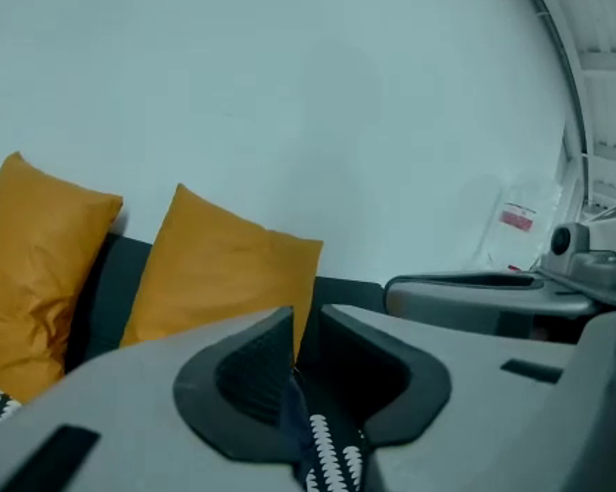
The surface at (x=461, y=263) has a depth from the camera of 37.4 inches.
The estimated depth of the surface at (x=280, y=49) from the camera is 14.4 inches.
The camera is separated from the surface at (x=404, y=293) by 4.3 inches.
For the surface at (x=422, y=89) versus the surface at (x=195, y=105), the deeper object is the surface at (x=422, y=89).
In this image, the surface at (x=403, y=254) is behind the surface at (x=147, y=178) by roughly 15.1 inches.
